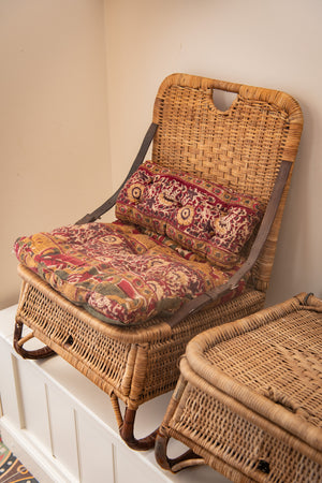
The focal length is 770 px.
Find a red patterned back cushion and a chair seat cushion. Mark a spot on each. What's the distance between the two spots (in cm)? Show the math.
Red patterned back cushion: at (190, 211), depth ≈ 178.0 cm
Chair seat cushion: at (118, 271), depth ≈ 162.4 cm
Difference across the image ≈ 20.5 cm
Depth difference = 178.0 − 162.4 = 15.6 cm
Total distance = √(difference across the image² + depth difference²) = √(20.5² + 15.6²) = 25.8 cm
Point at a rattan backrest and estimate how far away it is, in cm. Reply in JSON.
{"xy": [228, 141], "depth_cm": 184.0}
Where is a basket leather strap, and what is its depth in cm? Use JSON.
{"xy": [251, 255], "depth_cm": 170.3}
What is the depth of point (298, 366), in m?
1.468
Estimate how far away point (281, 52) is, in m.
1.771
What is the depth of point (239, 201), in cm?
176.4
